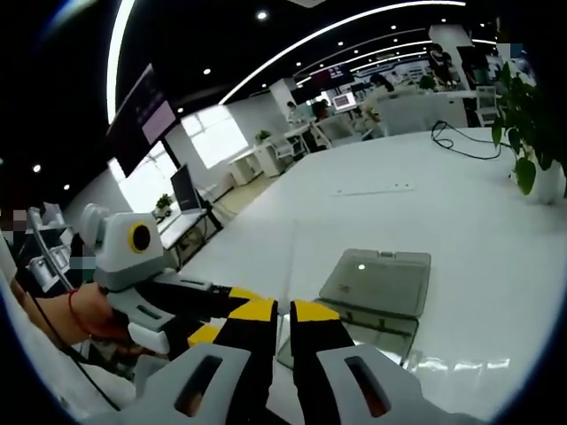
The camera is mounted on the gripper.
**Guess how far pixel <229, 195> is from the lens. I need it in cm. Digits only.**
494.4

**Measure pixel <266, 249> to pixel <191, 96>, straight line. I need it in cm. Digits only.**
515.1

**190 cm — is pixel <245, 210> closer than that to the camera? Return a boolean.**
true

